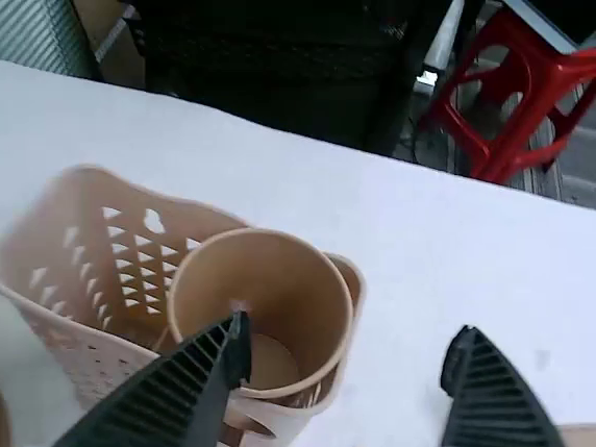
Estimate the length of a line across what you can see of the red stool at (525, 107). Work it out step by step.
Physical span ≈ 35.8 cm
Opposite edges: (459, 64), (568, 135)
Apparent span = sqrt((568 - 459)^2 + (135 - 64)^2) = 130 px
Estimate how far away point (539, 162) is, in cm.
127.7
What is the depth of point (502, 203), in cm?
43.4
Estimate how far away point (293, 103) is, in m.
0.738
